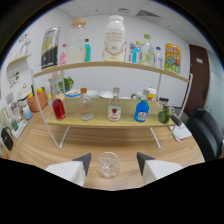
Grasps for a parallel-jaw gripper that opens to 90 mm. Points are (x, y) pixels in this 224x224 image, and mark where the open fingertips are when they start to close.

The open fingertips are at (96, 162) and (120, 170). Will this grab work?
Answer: Yes

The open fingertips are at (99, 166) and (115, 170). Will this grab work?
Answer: No

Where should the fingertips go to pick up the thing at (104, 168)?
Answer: [[95, 165], [121, 165]]

